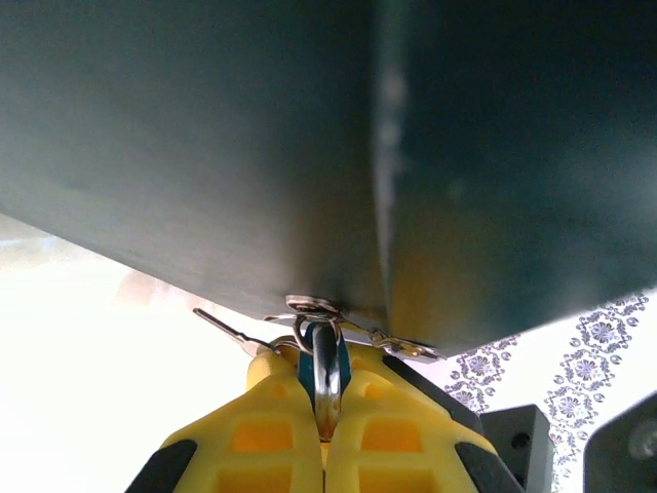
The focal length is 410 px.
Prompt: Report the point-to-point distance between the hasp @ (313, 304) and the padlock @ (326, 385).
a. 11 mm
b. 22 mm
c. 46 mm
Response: b

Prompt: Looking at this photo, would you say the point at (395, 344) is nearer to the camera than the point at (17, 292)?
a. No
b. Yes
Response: a

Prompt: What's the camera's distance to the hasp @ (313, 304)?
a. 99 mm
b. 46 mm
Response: a

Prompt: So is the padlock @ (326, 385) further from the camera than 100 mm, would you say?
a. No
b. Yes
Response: a

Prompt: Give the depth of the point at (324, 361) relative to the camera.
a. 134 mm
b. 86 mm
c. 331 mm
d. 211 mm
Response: b

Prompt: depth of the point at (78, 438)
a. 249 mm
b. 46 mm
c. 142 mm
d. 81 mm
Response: c

